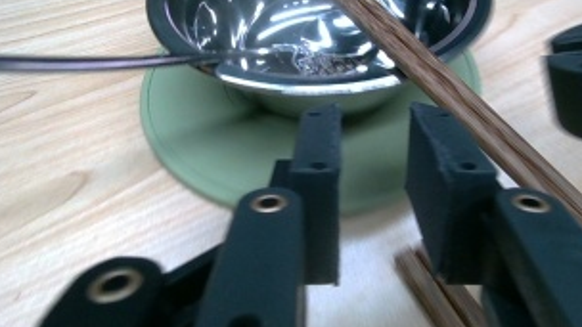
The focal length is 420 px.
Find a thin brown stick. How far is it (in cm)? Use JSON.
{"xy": [500, 140], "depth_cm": 9.0}
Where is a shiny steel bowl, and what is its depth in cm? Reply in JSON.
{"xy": [232, 0], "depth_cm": 20.0}
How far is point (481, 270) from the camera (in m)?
0.075
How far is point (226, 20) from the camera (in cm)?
19.4
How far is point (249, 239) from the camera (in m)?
0.062
